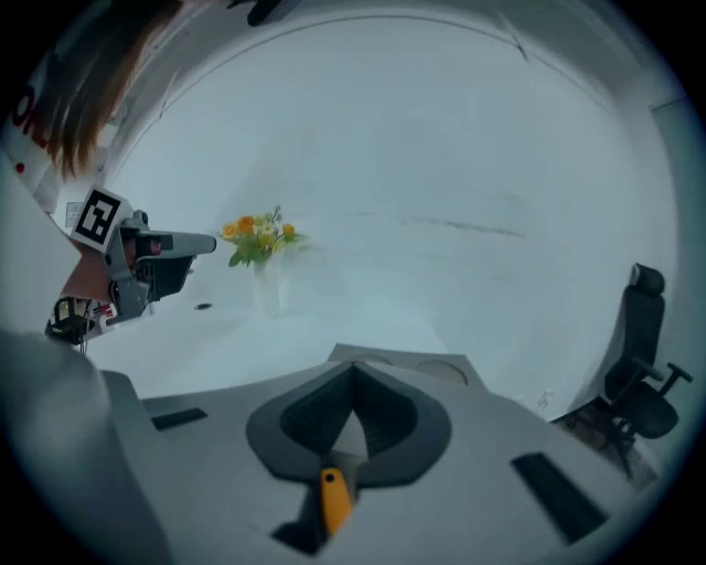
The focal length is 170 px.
### Find the depth of point x=434, y=362.
(A) 15 cm (B) 9 cm (C) 24 cm (D) 6 cm
C

### Pick the nearer of point x=236, y=232 and point x=325, y=295.
(A) point x=325, y=295 (B) point x=236, y=232
B

### What's the 3D distance point x=301, y=342 to point x=325, y=295?
(A) 8 cm (B) 76 cm (C) 16 cm (D) 35 cm
C

### Which would the camera see as farther away: point x=288, y=273 or point x=290, y=235?
(A) point x=290, y=235 (B) point x=288, y=273
B

### Tell me the distance from the viewpoint to point x=301, y=342.
(A) 23 cm (B) 61 cm (C) 38 cm (D) 14 cm
C

### Depth reading at point x=427, y=328?
(A) 47 cm (B) 82 cm
A

